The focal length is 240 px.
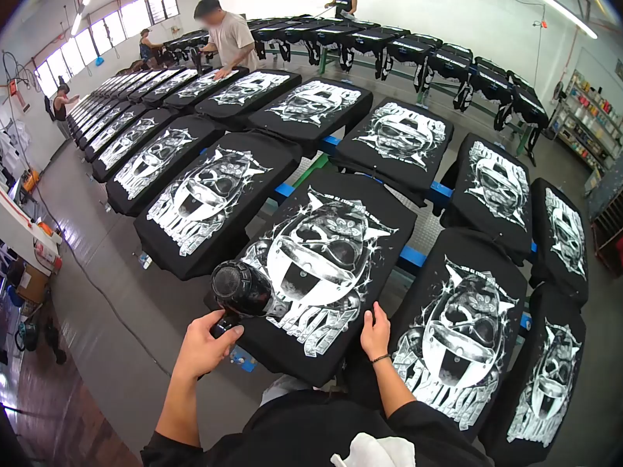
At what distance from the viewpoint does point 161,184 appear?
0.899m

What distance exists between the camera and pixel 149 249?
2.426 feet

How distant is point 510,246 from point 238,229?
1.017 metres

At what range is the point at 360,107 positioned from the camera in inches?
45.18

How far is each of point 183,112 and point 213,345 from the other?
149.4cm

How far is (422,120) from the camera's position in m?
1.044

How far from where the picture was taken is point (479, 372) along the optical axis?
1.521 ft

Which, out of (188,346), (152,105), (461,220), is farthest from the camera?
(152,105)

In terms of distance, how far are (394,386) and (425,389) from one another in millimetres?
166

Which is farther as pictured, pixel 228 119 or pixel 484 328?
pixel 228 119

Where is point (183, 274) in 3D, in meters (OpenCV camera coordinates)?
(-0.406, 0.131, 0.678)

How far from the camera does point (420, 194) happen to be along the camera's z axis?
32.49 inches

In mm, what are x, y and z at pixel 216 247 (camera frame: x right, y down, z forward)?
(-316, 46, 754)

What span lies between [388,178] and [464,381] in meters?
0.726

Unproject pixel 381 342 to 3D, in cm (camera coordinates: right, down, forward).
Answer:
(15.9, 25.0, 49.0)

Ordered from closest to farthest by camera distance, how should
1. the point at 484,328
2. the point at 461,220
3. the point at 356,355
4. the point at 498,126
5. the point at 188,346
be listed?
the point at 188,346 < the point at 484,328 < the point at 356,355 < the point at 461,220 < the point at 498,126

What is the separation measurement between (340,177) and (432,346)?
0.625 meters

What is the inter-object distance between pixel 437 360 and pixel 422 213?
61.07 inches

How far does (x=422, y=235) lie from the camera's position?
159.6 centimetres

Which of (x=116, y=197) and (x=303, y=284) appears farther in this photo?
(x=116, y=197)

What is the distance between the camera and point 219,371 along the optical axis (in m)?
1.346

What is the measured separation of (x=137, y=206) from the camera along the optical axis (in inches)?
33.58

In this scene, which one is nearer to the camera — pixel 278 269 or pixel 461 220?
pixel 278 269
